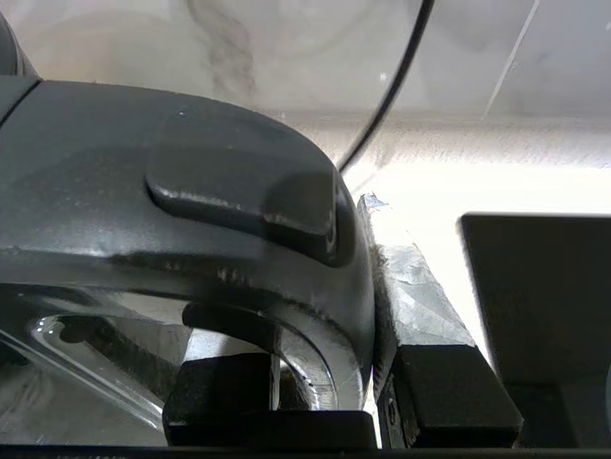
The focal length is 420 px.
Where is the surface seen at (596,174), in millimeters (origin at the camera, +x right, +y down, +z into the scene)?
(260, -49, 387)

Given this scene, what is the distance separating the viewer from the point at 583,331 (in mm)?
300

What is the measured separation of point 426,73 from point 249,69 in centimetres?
14.1

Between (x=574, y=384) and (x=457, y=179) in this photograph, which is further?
(x=457, y=179)

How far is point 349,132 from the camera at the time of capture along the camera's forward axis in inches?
15.63

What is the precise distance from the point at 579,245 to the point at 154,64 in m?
0.37

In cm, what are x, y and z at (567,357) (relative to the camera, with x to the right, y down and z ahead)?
(17.6, 8.7, 28.9)

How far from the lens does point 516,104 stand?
0.36 m

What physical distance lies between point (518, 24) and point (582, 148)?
144mm

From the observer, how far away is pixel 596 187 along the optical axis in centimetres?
37.9

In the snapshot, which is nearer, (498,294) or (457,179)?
(498,294)

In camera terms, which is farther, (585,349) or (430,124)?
(430,124)

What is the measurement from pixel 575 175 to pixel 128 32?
39.8cm

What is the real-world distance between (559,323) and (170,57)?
353 mm

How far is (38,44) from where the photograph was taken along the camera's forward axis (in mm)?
313

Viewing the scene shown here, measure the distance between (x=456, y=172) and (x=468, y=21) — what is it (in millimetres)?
131

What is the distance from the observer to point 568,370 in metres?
0.28

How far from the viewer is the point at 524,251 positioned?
338 mm

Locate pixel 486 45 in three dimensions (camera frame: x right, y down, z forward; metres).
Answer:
(0.131, -0.134, 0.312)

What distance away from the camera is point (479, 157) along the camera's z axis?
384mm

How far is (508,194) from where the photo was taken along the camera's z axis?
0.37 m
